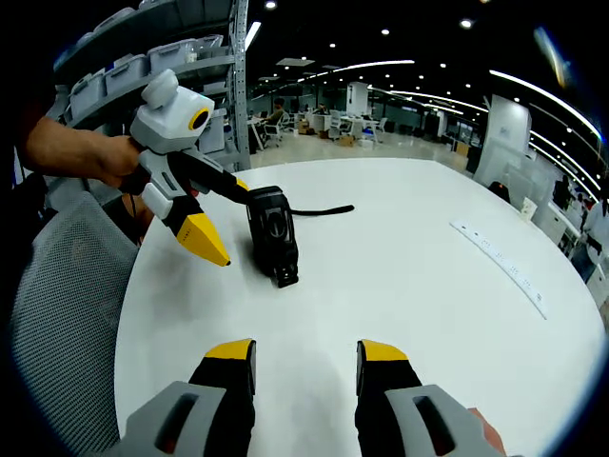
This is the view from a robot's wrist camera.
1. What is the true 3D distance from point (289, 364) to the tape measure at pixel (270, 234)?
The actual distance between point (289, 364) and the tape measure at pixel (270, 234) is close to 5.0 inches.
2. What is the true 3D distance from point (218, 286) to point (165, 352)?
The actual distance between point (218, 286) and point (165, 352) is close to 4.1 inches.
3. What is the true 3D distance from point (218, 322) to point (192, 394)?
The actual distance between point (218, 322) and point (192, 394) is close to 5.7 inches.
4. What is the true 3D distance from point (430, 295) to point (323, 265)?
The actual distance between point (430, 295) and point (323, 265) is close to 5.6 inches.
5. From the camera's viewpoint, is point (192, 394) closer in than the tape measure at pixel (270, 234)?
Yes
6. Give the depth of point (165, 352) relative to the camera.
Along the camera's viewing axis, point (165, 352) is 5.6 inches out.
